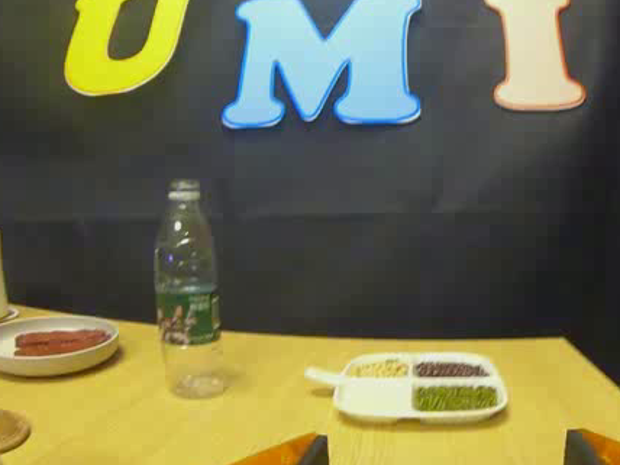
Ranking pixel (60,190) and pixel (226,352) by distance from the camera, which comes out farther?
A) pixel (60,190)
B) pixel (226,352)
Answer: A
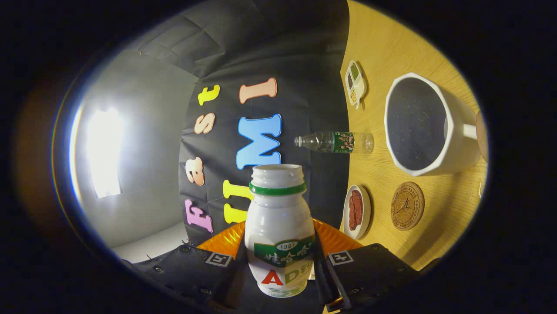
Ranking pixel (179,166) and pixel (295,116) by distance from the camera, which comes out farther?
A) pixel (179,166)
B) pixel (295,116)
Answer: A
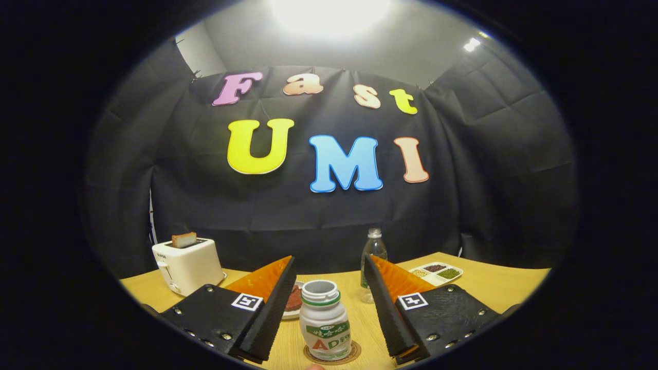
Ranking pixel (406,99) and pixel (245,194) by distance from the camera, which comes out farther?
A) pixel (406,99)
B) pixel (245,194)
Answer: A
